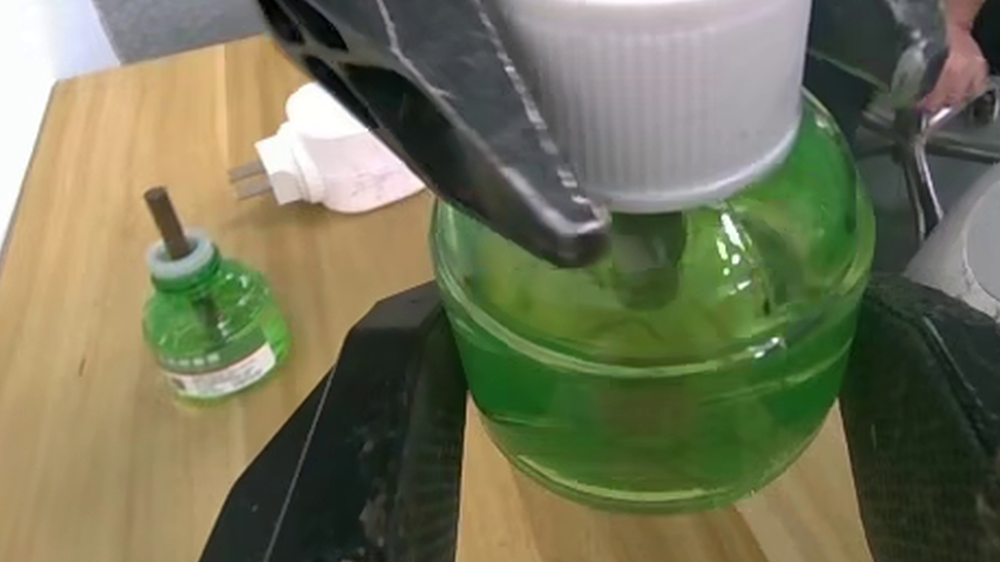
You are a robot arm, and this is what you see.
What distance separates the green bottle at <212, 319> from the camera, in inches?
Roughly 11.0 in from the viewpoint.

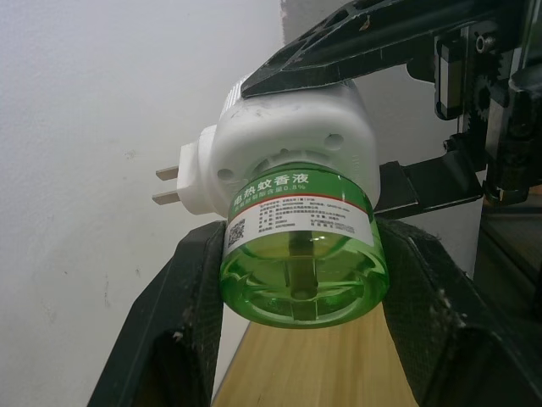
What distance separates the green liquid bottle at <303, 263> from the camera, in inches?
Roughly 2.8 in from the viewpoint.

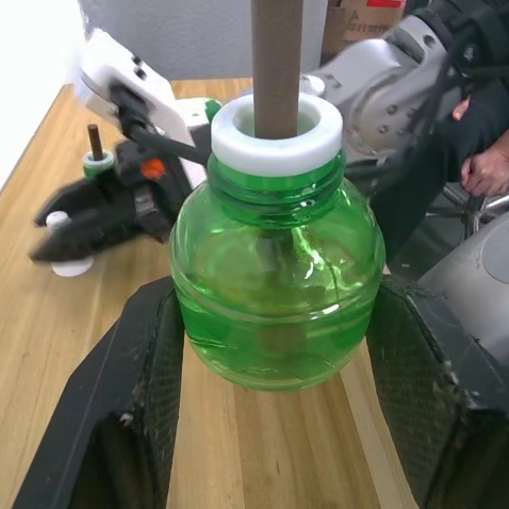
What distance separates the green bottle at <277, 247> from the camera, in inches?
Roughly 2.8 in from the viewpoint.

